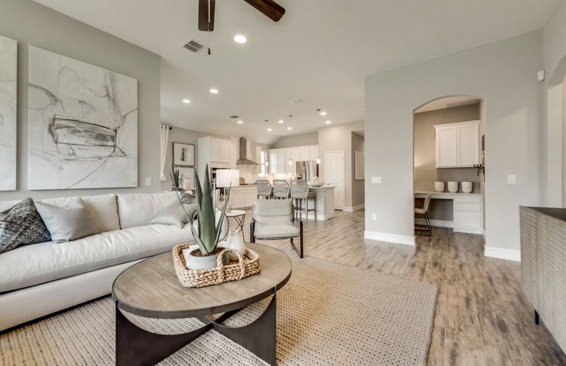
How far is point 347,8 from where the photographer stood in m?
2.39

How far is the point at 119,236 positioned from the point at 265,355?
176cm

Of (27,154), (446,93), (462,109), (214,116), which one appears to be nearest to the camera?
(27,154)

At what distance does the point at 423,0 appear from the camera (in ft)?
7.47

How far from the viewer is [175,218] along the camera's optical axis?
104 inches

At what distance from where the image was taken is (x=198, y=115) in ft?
20.9

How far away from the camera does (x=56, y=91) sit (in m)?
2.46

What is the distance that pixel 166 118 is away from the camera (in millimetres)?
6129

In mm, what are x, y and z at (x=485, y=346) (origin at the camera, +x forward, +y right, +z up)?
(1404, 1269, -1019)

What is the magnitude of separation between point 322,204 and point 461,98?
11.8 feet

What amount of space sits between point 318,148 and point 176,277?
7.28 m

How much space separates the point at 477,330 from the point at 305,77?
156 inches

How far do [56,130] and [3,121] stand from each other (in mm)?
365

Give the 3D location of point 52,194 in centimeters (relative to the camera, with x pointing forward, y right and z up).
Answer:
(247, -253, -12)

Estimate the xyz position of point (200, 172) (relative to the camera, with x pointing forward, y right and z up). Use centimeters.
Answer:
(711, -262, 34)

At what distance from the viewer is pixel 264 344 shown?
125 centimetres

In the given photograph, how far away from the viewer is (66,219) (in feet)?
6.56

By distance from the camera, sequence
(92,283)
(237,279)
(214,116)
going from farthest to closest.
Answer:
1. (214,116)
2. (92,283)
3. (237,279)

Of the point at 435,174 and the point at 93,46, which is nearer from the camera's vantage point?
the point at 93,46

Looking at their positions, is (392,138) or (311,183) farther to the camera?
(311,183)

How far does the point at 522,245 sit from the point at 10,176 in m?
4.53

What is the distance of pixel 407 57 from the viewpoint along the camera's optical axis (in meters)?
3.37

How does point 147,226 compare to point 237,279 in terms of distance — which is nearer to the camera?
point 237,279
